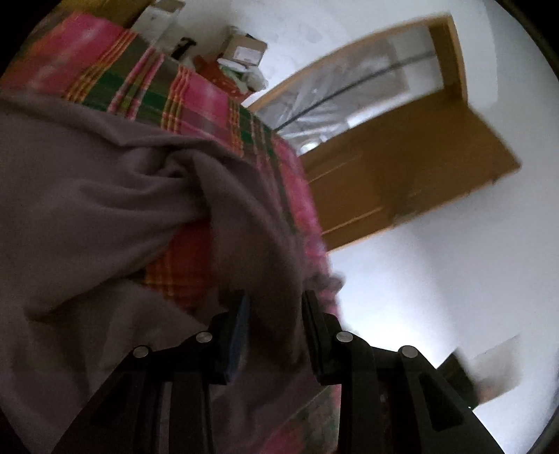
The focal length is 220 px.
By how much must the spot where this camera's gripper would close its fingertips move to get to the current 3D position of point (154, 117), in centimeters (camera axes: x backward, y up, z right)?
(-8.1, 19.3, -15.9)

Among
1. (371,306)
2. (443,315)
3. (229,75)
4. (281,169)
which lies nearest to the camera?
(281,169)

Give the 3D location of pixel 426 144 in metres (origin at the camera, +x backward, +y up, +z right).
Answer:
(-1.179, 0.694, 1.074)

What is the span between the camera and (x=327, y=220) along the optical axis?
5.069ft

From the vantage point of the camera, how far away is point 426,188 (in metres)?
1.118

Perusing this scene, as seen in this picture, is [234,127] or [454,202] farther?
[454,202]

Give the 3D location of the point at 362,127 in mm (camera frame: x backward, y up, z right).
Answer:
(-1606, 982, 735)

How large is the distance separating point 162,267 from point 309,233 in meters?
0.326

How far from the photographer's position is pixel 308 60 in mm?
931

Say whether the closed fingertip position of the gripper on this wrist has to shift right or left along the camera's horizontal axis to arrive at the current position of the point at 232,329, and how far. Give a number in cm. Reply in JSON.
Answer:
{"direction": "left", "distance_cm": 2.0}

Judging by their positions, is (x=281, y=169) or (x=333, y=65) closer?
(x=281, y=169)

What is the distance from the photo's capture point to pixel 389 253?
136.4 cm

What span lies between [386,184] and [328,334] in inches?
58.34

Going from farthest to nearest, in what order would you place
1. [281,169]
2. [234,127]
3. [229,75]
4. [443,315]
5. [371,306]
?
[371,306] → [443,315] → [229,75] → [281,169] → [234,127]

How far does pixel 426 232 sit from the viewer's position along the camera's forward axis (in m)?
1.212

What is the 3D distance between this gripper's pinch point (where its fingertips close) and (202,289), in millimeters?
102

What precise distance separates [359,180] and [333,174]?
254 mm

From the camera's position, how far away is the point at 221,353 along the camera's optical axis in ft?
0.242

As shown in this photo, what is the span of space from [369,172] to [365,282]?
2.634ft

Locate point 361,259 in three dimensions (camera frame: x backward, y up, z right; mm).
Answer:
(-1506, -144, 610)

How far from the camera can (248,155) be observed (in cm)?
36.5

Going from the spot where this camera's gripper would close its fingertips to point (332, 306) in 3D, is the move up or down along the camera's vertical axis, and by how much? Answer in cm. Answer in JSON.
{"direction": "down", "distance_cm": 10.0}

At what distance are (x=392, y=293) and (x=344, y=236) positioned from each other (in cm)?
52.3

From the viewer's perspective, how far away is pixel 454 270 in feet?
3.411

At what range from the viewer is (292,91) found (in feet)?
4.493

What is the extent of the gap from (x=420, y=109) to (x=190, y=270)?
201.3cm

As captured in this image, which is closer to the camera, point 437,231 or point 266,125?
point 266,125
